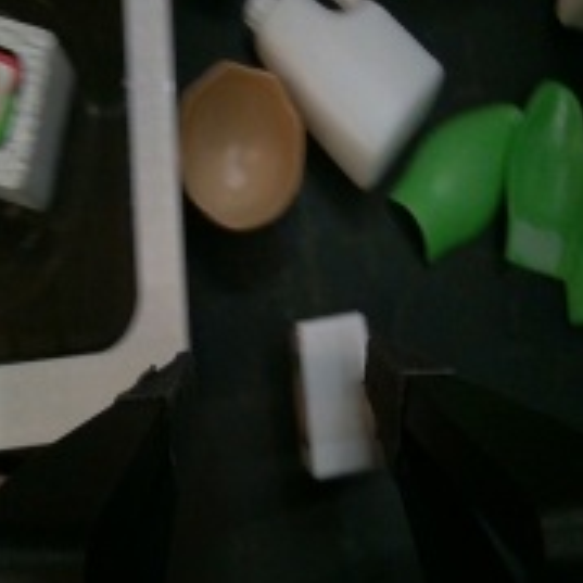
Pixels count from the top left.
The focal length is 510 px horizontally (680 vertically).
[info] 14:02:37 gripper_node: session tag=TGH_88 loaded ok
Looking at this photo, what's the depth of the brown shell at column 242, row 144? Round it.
19cm
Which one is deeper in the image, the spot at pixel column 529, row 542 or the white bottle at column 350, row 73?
the white bottle at column 350, row 73
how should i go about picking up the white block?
close the fingers gently on its two long sides and lift straight up.
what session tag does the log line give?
the session tag is TGH_88.
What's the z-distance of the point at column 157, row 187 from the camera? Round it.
17cm
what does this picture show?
it's a dim top-down view of a gripper over a dark surface with a few plastic-looking items scattered around.
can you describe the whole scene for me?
a dark surface is seen from above, with a tan bowl-like piece, a white plastic bottle, some shiny green objects and a white block on it. on the left there's a pale frame with rounded corners around a dark area, and a whitish object sits inside it. dark gripper fingers poke in from the bottom, and the picture is dim and a bit blurry.
